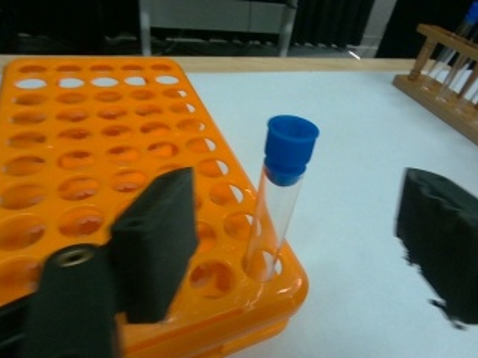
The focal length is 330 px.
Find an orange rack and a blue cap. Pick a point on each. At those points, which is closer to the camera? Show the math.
Orange rack: at (103, 123), depth ≈ 19.8 cm
Blue cap: at (292, 132), depth ≈ 10.4 cm
Depths: 10.4 < 19.8
Answer: blue cap
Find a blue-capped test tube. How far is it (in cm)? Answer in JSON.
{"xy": [475, 15], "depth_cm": 37.3}
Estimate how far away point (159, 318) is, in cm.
7.3
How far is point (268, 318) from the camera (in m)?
0.131
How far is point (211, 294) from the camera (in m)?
0.130
